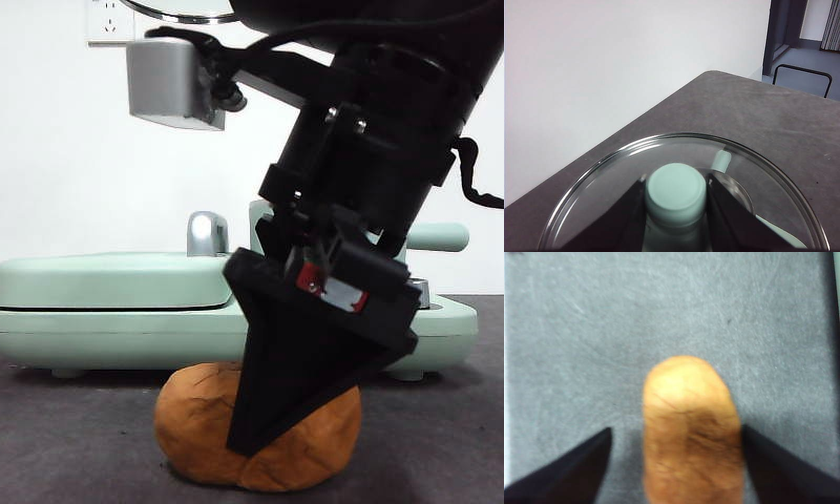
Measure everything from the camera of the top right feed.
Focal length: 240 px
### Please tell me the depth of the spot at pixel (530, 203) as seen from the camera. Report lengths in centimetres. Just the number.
56.4

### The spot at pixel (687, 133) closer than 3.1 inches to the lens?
No

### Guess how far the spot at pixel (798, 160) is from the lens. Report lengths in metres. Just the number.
0.599

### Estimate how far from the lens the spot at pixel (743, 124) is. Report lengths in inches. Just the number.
28.6

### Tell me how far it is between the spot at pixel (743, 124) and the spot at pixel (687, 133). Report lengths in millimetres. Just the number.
575

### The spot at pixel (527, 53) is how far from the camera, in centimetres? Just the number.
48.0

